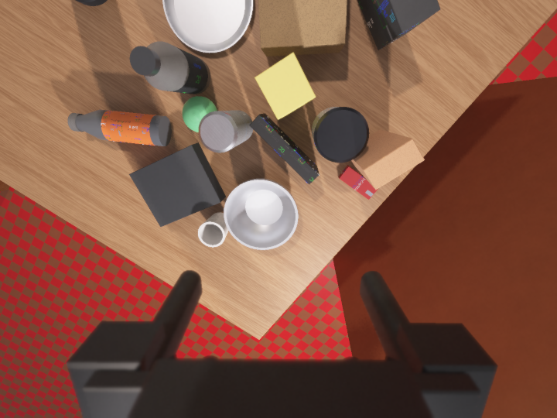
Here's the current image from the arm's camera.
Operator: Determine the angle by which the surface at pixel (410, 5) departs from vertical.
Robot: ~90°
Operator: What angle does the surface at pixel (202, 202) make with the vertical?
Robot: ~90°
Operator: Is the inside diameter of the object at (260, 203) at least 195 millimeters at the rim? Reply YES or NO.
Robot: NO
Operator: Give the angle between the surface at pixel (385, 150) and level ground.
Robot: ~89°
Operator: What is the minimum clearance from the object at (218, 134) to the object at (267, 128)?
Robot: ~5 millimeters
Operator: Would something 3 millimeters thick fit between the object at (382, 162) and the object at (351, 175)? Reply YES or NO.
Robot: YES
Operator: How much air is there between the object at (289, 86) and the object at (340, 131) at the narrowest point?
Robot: ~24 millimeters
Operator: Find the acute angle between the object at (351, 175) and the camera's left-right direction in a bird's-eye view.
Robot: ~35°
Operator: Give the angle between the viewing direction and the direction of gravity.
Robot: ~20°
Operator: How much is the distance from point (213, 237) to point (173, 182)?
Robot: ~122 millimeters
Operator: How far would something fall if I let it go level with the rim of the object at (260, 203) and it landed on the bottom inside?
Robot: ~45 millimeters
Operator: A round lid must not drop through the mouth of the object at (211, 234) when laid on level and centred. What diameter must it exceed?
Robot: ~41 millimeters
